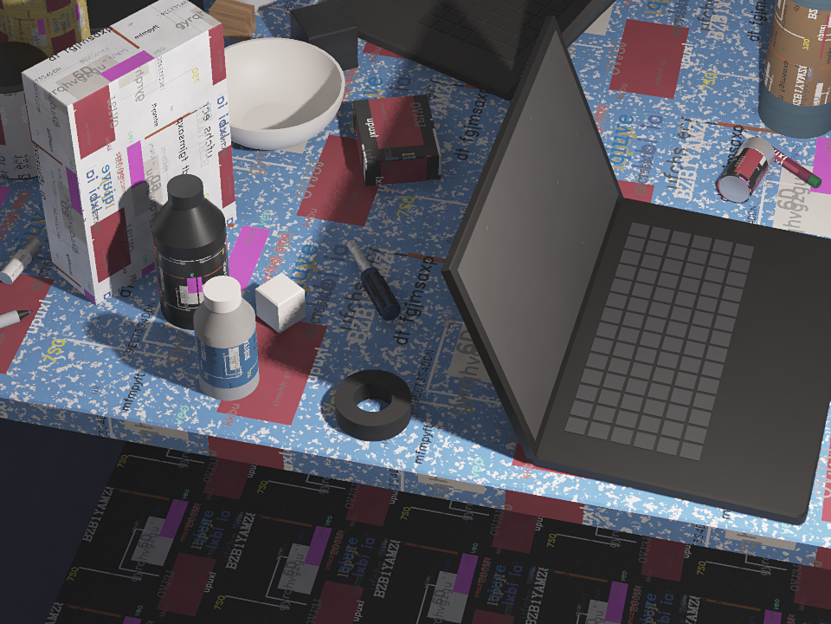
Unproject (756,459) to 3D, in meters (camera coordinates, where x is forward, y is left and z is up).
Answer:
(1.612, -0.274, -0.119)

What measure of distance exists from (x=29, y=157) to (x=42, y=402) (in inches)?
11.16

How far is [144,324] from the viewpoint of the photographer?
1.73 meters

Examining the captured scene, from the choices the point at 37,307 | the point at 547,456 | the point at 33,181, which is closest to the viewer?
the point at 547,456

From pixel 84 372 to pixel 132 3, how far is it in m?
0.51

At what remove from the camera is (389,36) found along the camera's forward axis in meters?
2.00

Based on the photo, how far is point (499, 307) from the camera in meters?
1.57

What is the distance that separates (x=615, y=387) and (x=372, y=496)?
118.1 cm

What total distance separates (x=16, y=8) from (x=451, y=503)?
47.20 inches

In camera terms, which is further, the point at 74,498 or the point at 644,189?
the point at 74,498

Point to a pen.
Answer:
(792, 165)

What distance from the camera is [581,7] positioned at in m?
2.04

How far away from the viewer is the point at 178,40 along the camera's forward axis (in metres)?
1.65

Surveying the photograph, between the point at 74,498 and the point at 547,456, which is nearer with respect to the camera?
the point at 547,456

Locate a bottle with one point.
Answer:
(226, 341)

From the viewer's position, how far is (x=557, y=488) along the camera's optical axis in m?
1.60

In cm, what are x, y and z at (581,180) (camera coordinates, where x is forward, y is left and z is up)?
(174.5, -14.4, 11.4)

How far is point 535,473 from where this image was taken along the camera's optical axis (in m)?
1.61

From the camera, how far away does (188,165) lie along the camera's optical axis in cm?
173.6
